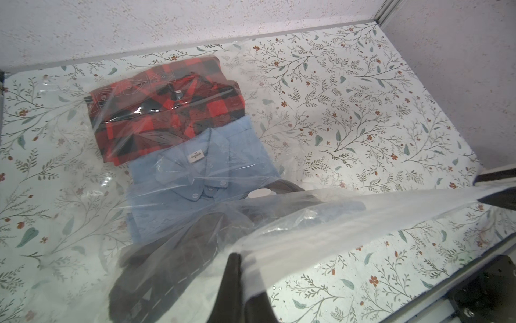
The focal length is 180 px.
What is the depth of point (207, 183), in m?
0.37
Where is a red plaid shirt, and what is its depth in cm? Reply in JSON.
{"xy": [153, 110], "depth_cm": 40.8}
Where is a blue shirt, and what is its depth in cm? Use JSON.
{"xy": [181, 181], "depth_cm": 36.8}
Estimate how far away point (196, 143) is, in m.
0.39
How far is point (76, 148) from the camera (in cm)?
36.9
